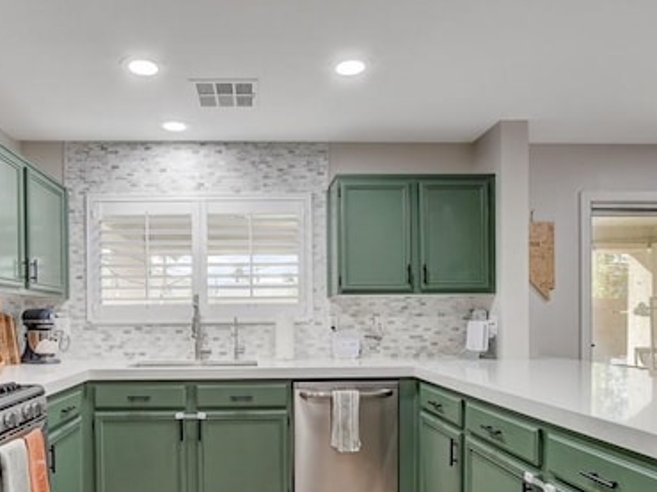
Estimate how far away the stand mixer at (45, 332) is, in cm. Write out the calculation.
Edges: (43, 307), (43, 363)
Physical size ≈ 34.7 cm
Size in the image = 363 - 307 = 56 px
Focal length ≈ 550 px
Distance = focal length · physical size / size in the image = 550 · 34.7 / 56 = 340.8 cm
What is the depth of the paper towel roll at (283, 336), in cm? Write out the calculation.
Edges: (284, 318), (284, 360)
Physical size ≈ 28.7 cm
Size in the image = 360 - 318 = 42 px
Distance = focal length · physical size / size in the image = 550 · 28.7 / 42 = 375.8 cm
